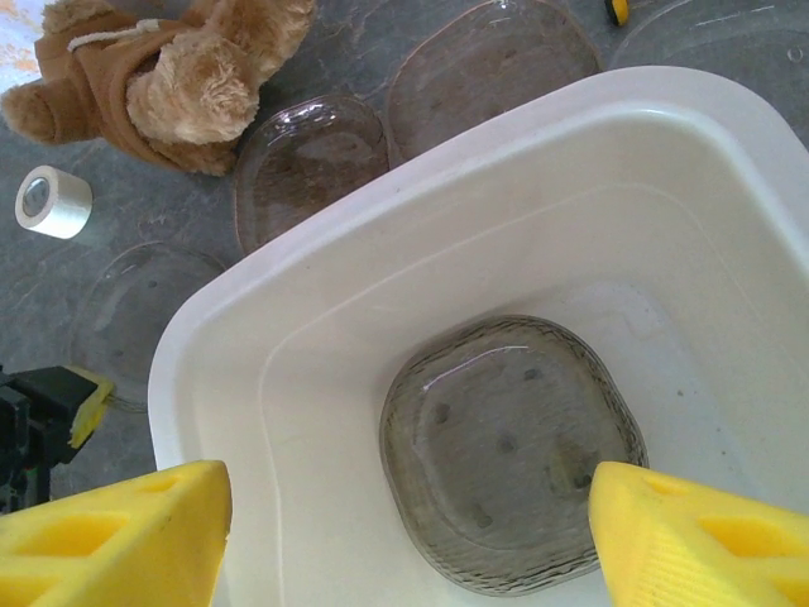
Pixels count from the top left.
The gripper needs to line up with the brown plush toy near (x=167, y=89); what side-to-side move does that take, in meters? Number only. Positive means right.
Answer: -0.154
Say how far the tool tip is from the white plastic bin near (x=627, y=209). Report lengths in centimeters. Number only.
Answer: 15.9
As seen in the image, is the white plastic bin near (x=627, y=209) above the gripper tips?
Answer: yes
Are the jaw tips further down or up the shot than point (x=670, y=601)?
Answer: up
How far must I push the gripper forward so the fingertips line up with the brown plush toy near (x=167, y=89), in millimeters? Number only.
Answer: 269
